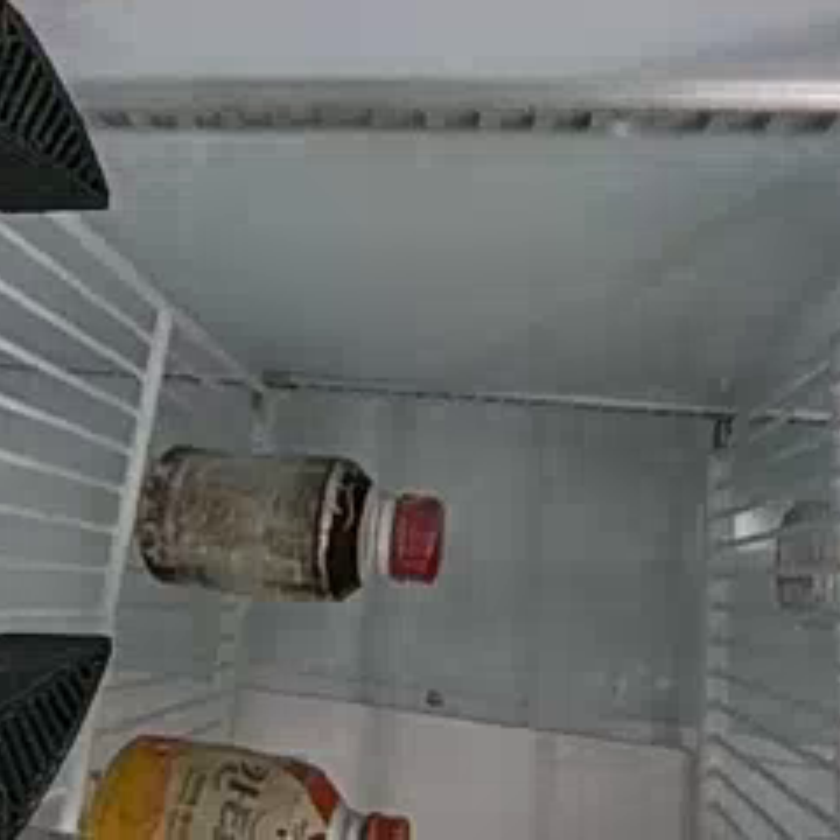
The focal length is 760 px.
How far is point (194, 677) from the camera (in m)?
0.451
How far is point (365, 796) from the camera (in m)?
0.437
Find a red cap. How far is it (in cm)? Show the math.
Position in the image: (418, 530)
Edge pixels: (414, 578), (422, 498)
Apparent size = √((422 − 414)² + (578 − 498)²) = 80 px
Physical size ≈ 3.4 cm
Distance = focal length × physical size ÷ apparent size = 760 × 3.4 ÷ 80 = 32.3 cm
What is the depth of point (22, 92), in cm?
13.5
